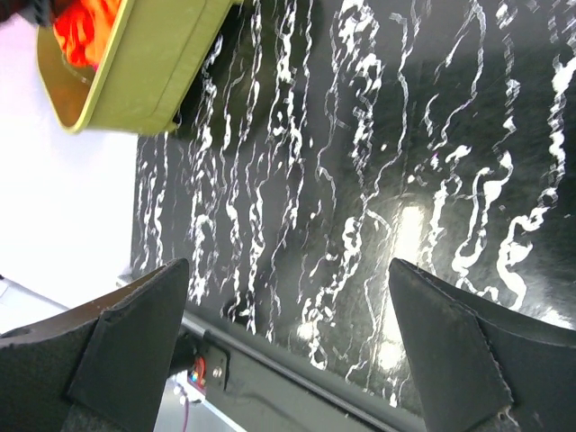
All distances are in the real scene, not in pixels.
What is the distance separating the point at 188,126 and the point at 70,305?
18.51 inches

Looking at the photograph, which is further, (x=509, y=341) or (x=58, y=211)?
(x=58, y=211)

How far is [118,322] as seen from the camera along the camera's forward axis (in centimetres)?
8.8

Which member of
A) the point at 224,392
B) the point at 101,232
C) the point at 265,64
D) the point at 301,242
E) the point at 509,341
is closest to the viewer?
the point at 509,341

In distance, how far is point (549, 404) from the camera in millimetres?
60

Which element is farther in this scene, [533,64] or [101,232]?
[101,232]

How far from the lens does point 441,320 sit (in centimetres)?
9.7

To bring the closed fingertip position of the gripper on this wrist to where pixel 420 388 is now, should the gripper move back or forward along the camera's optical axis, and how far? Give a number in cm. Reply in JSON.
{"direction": "back", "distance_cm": 3.5}

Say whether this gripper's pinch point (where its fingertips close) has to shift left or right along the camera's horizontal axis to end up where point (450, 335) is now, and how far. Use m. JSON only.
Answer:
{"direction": "right", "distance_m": 0.043}

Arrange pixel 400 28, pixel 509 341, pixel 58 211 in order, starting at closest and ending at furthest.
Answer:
1. pixel 509 341
2. pixel 400 28
3. pixel 58 211

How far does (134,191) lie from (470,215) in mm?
663

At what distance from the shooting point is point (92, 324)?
0.079 m

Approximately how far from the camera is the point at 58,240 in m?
0.709

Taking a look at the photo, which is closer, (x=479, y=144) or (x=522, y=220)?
(x=522, y=220)

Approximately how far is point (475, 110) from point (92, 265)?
0.781 metres

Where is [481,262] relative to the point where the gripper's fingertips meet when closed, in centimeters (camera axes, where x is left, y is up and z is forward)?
(-18.6, -2.2, 18.9)

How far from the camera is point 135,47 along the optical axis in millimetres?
481

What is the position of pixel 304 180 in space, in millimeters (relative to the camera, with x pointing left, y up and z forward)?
(-17, 52, 471)

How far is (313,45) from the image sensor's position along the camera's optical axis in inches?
17.91

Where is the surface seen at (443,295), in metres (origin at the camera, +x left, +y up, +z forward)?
(-0.043, -0.021, 0.099)

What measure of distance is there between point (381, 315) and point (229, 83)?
41.3 cm

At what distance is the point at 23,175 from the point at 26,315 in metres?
0.344

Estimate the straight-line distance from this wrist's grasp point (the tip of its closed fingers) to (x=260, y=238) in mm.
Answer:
379

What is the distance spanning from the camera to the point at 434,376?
4.04 inches

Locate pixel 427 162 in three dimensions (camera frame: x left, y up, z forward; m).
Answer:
(-0.143, 0.060, 0.369)

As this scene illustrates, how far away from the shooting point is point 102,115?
20.91 inches

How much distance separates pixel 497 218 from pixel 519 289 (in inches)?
2.66
